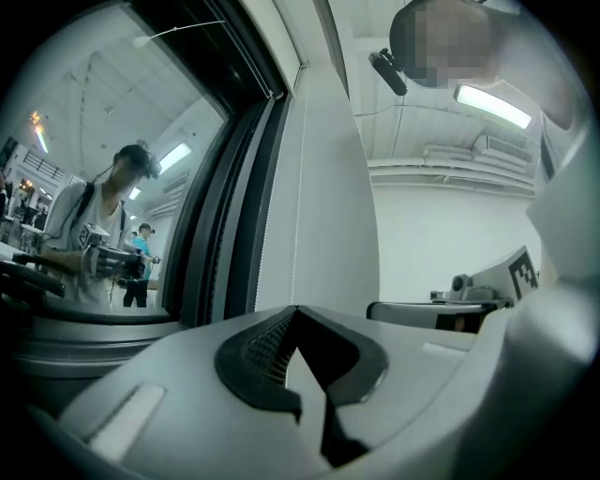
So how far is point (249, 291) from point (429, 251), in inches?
Approximately 81.3 inches

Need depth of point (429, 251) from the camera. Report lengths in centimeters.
Approximately 137.8 centimeters

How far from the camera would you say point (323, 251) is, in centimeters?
Approximately 25.0 centimeters

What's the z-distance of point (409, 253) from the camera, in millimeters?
Approximately 1457 millimeters

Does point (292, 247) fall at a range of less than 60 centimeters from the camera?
Yes

